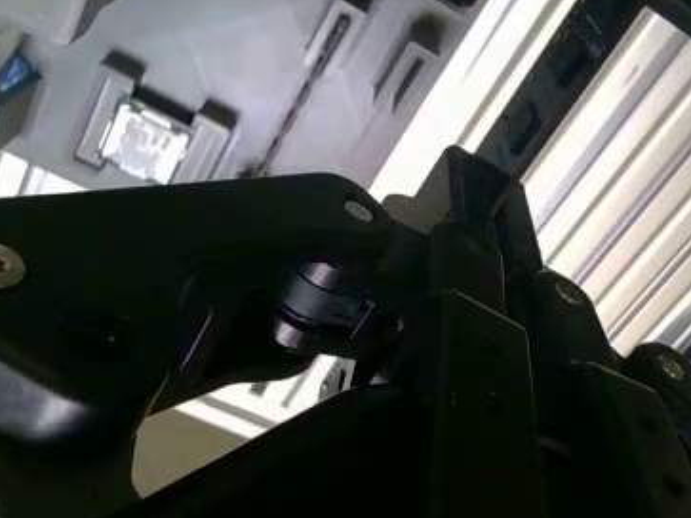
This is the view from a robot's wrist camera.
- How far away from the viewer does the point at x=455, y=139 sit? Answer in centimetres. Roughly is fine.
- Around 37 cm.
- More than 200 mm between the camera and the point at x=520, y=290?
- Nope.
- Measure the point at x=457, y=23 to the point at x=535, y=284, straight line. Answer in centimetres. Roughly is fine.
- Around 24 cm.
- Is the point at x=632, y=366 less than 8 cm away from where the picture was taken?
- Nope.
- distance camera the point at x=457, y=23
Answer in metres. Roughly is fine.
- Around 0.33 m.
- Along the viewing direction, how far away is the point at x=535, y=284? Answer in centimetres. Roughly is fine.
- Around 12 cm.
